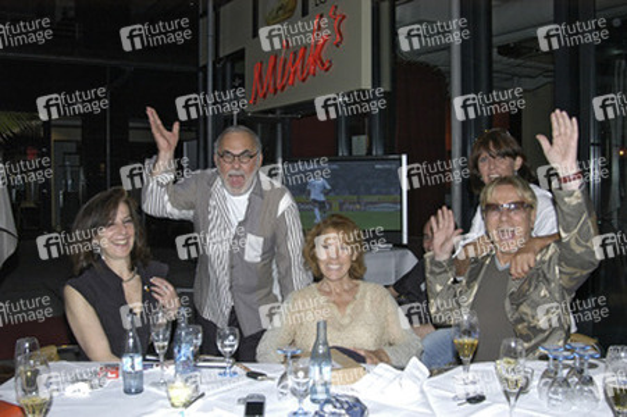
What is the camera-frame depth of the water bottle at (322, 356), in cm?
162.0
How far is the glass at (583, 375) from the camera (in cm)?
156.0
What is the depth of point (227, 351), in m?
1.806
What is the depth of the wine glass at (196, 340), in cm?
189.9
